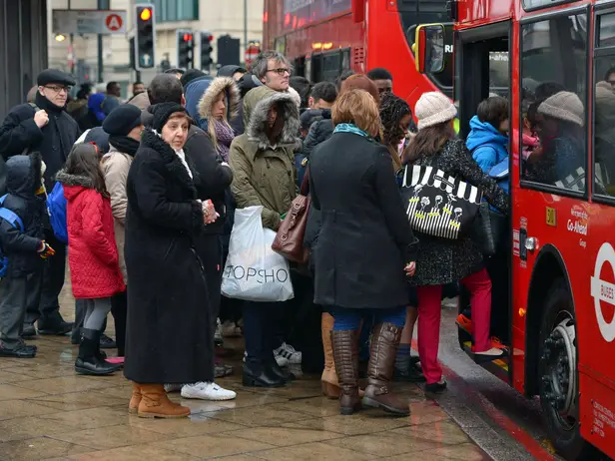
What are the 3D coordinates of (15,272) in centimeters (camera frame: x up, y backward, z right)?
(-31, -1543, -211)

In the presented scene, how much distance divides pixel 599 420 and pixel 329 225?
2902 mm

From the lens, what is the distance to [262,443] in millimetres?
11424

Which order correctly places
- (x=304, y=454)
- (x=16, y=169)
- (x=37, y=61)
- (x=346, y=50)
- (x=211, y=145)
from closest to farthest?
(x=304, y=454) < (x=211, y=145) < (x=16, y=169) < (x=346, y=50) < (x=37, y=61)

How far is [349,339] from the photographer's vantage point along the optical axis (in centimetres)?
1274

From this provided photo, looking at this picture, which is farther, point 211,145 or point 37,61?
point 37,61

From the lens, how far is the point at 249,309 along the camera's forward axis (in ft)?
46.1

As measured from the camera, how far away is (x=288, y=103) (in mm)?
13886

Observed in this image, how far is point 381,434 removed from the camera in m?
11.9

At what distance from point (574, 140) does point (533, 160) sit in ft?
4.30

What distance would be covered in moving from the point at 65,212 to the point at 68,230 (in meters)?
1.30

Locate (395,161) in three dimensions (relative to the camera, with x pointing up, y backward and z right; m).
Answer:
(0.46, -14.06, 0.58)

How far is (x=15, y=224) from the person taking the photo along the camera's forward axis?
1522cm

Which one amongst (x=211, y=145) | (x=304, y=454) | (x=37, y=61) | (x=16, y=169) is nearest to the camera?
(x=304, y=454)

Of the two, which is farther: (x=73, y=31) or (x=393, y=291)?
(x=73, y=31)

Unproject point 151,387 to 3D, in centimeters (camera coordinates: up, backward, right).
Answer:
(-91, -1237, -91)

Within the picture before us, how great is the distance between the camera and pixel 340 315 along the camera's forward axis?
1273cm

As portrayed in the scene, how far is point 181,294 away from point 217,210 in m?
1.17

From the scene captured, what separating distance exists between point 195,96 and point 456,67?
210 cm

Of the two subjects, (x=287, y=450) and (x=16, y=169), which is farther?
(x=16, y=169)

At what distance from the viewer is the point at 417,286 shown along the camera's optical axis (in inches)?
543

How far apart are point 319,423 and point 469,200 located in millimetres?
1719

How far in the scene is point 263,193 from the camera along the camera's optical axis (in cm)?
1399
